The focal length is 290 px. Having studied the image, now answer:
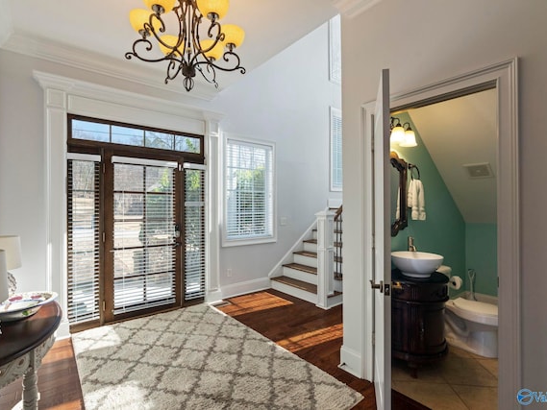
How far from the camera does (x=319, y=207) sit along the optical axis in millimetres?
5459

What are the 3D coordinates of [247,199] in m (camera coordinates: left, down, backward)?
(0.41, -0.09, -4.53)

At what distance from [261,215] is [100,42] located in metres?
2.97

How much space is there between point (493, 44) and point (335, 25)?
5.21 meters

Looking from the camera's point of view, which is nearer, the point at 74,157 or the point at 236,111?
the point at 74,157

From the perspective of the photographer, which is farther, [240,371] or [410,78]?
[240,371]

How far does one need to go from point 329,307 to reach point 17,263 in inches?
128

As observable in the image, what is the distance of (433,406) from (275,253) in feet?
9.92

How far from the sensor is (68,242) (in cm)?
302

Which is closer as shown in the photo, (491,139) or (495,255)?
(491,139)

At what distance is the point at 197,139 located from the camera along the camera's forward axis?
395 centimetres

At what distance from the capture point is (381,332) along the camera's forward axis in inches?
67.1

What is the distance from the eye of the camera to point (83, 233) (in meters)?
3.11

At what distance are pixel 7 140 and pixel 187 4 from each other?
2.23 meters

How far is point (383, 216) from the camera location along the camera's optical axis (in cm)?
160

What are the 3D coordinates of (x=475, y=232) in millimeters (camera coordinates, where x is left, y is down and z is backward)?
(-2618, 362, -3820)

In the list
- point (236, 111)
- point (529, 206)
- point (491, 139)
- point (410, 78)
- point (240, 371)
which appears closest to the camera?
point (529, 206)

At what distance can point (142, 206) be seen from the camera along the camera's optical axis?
3463 mm

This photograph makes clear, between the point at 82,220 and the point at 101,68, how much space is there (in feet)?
5.51

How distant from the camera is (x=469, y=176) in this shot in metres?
3.36

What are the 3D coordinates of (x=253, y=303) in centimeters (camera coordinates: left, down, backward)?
(28, 136, -399)

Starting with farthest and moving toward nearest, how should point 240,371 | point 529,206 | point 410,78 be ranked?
point 240,371 > point 410,78 > point 529,206

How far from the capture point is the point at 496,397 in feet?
6.90
